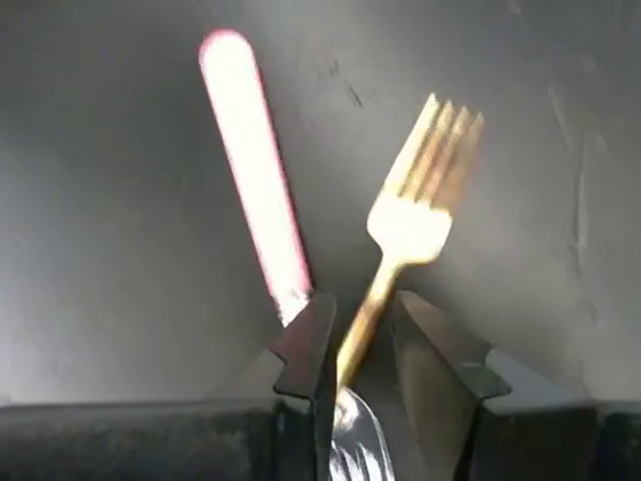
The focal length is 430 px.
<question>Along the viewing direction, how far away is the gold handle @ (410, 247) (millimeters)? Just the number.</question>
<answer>145</answer>
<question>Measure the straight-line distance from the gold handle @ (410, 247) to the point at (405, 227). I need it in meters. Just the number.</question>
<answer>0.007</answer>
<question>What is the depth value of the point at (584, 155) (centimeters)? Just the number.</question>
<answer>14.2</answer>
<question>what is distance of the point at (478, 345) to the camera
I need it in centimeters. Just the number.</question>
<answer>7.2</answer>
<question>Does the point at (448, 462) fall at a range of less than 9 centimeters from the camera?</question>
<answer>Yes.</answer>
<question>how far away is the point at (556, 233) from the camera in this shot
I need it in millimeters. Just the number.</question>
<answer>141</answer>
